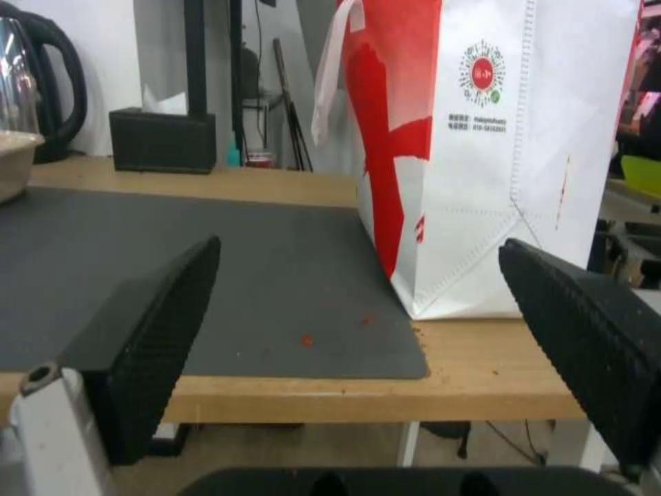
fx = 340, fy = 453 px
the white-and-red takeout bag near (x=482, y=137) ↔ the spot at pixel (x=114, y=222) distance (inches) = 20
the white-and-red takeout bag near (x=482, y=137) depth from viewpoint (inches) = 13
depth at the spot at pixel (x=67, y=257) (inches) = 16
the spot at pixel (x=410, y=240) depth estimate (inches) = 14
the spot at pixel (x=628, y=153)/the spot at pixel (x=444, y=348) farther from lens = spot at pixel (x=628, y=153)
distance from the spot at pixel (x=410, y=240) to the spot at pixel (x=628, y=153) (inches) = 45
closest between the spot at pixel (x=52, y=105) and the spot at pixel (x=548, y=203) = spot at pixel (x=548, y=203)
